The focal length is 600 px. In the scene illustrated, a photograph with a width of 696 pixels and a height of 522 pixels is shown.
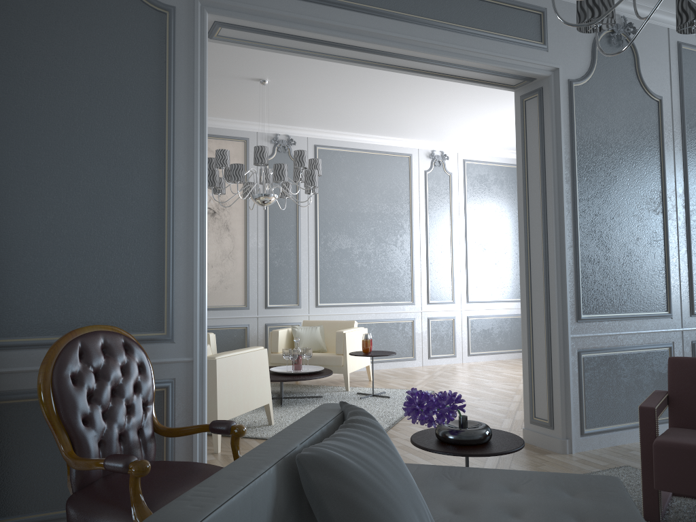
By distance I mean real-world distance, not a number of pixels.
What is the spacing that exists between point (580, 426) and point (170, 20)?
3.04 meters

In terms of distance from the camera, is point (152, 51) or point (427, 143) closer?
point (152, 51)

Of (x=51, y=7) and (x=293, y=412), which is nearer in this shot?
(x=51, y=7)

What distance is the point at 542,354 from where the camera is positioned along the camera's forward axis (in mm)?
3578

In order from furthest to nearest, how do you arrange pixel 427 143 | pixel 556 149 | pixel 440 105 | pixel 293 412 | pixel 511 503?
pixel 427 143 → pixel 440 105 → pixel 293 412 → pixel 556 149 → pixel 511 503

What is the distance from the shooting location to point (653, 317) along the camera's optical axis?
3780 mm

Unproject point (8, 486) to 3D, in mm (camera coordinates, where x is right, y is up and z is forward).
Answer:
(-1262, -879, 2240)

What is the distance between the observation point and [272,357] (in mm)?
5788

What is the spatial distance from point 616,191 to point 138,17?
286 centimetres

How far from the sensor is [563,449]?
135 inches

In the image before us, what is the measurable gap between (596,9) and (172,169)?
5.62 feet

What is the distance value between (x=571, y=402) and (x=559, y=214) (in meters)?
1.08

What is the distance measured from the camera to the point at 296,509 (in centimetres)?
106

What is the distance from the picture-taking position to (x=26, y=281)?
2.31 m

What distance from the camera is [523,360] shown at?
12.2 feet

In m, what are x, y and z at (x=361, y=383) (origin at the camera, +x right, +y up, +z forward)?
(0.14, -1.33, 6.06)

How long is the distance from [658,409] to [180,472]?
1905 millimetres

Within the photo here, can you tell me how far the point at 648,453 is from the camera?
2.41 meters

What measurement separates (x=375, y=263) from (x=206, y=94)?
4.60 m

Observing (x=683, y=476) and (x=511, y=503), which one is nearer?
(x=511, y=503)

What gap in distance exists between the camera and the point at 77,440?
6.51ft

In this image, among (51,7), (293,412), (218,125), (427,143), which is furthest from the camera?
(427,143)

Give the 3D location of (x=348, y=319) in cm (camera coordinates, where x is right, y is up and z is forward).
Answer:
(0, -78, 689)
